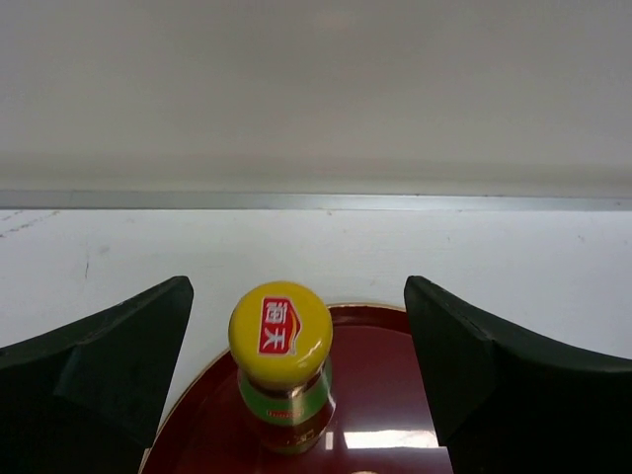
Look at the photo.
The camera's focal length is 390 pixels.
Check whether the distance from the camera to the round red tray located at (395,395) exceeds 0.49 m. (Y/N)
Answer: N
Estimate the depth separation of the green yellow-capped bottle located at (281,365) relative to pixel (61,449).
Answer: 0.040 m
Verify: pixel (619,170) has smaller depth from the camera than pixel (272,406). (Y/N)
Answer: N
